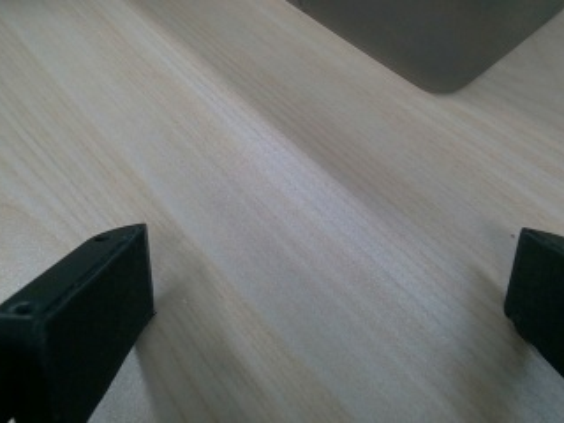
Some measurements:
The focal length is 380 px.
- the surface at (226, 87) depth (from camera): 5.3 inches
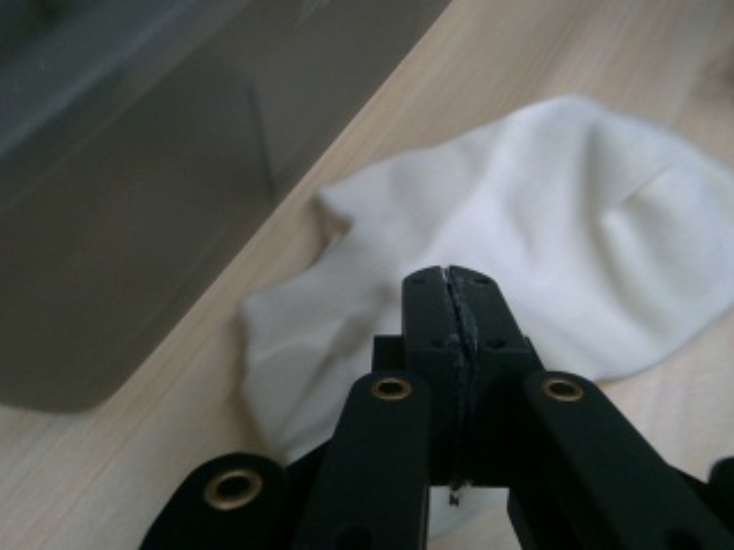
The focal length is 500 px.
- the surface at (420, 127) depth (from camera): 6.2 inches
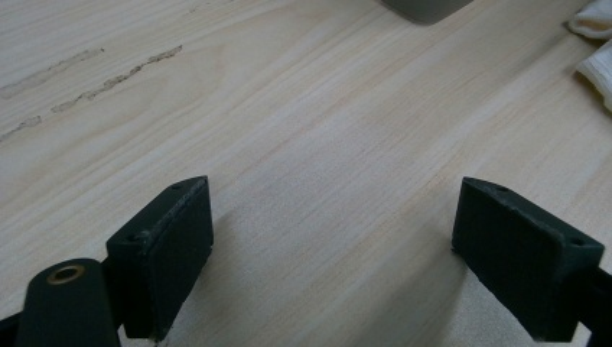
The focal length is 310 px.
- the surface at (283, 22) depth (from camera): 6.2 inches
